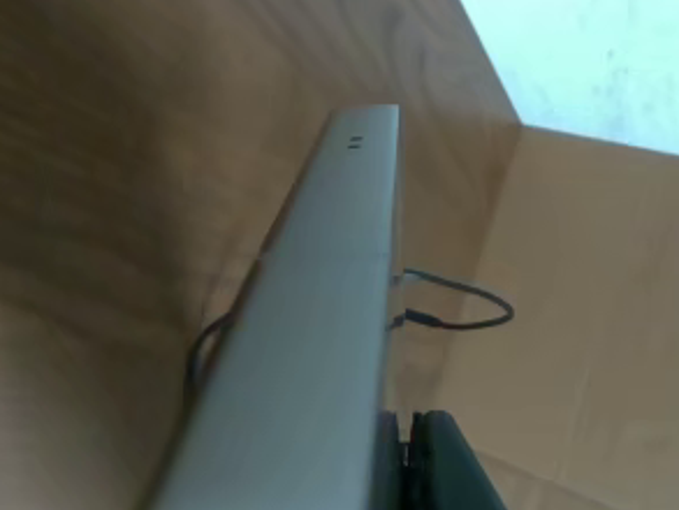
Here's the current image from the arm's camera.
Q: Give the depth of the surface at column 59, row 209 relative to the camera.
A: The distance from the camera to the surface at column 59, row 209 is 335 millimetres.
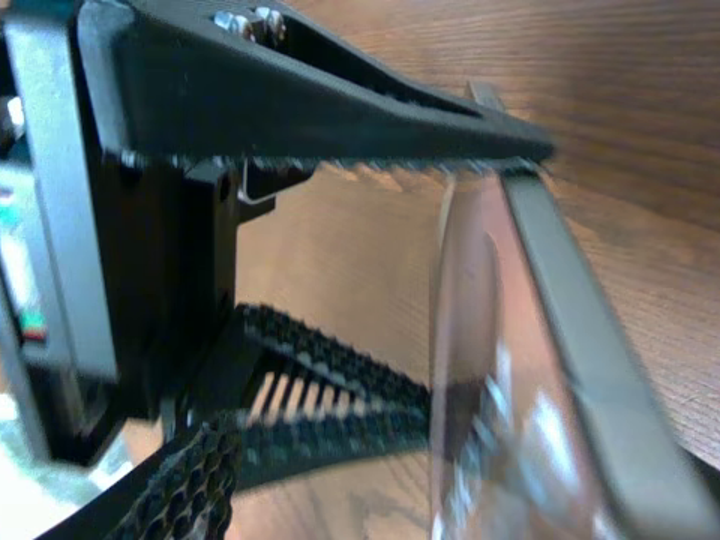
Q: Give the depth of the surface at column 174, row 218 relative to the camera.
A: The distance from the camera to the surface at column 174, row 218 is 120 millimetres.
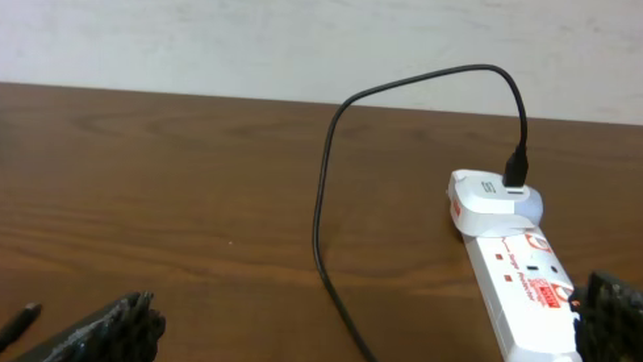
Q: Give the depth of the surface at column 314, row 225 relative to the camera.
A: The distance from the camera to the surface at column 314, row 225 is 371 millimetres.
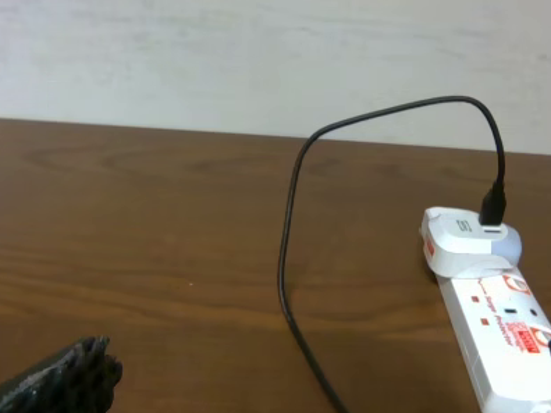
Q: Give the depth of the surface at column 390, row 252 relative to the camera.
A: The distance from the camera to the surface at column 390, row 252 is 393 millimetres.
